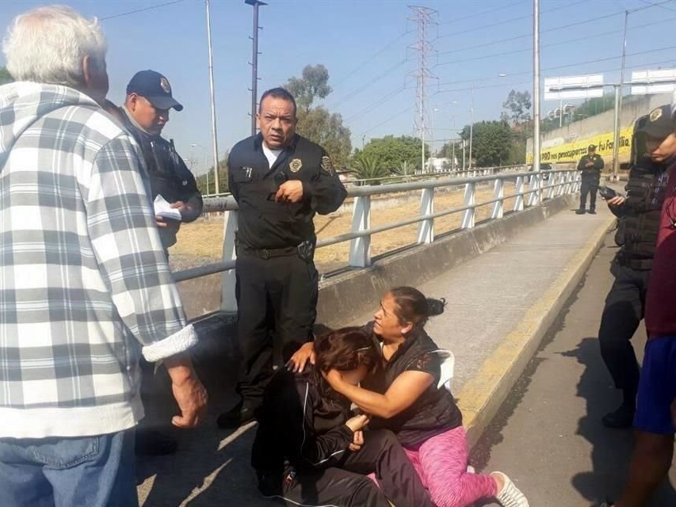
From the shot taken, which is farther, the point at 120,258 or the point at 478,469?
the point at 478,469

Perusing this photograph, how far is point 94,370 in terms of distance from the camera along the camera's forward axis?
1.76 metres

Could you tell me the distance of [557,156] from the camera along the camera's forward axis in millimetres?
63447

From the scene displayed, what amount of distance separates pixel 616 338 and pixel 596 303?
380 cm

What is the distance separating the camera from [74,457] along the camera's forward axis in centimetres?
177

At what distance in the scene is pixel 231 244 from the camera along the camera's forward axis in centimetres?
453

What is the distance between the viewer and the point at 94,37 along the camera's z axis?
182 cm

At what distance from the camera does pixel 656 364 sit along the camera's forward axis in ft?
9.40

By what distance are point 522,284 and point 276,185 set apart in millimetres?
4769

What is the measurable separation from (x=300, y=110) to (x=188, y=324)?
229 feet

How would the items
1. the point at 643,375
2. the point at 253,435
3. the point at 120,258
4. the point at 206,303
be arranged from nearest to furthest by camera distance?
the point at 120,258, the point at 643,375, the point at 253,435, the point at 206,303

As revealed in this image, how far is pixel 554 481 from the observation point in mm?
3652

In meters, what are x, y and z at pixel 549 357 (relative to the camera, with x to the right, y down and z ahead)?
(1.78, 0.88, 5.88)

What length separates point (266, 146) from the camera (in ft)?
13.3

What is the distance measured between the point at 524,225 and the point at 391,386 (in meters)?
11.1

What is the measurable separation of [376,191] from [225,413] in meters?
3.35

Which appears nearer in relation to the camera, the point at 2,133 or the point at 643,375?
the point at 2,133

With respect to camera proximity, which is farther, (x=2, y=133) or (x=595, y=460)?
(x=595, y=460)

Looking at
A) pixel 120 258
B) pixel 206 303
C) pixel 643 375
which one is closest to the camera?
pixel 120 258

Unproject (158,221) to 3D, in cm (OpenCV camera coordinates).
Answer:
(-79, -14, 307)

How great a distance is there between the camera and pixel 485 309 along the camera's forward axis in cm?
677

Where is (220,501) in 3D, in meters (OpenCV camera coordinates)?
(-0.52, 1.10, 3.08)

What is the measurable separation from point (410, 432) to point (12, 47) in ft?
8.07
